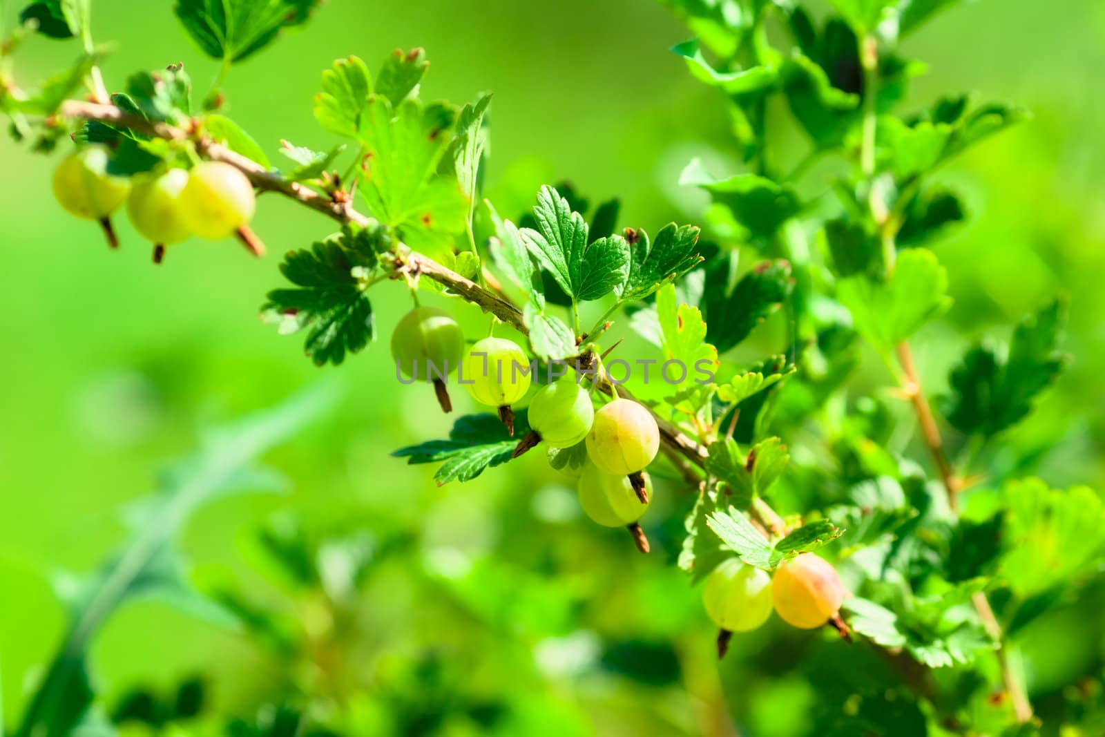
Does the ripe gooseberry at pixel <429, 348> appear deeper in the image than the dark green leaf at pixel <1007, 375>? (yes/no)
no
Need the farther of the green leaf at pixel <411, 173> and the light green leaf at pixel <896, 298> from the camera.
the light green leaf
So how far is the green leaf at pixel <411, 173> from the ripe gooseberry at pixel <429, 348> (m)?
0.032 m
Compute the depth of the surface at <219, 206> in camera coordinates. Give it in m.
0.240 m
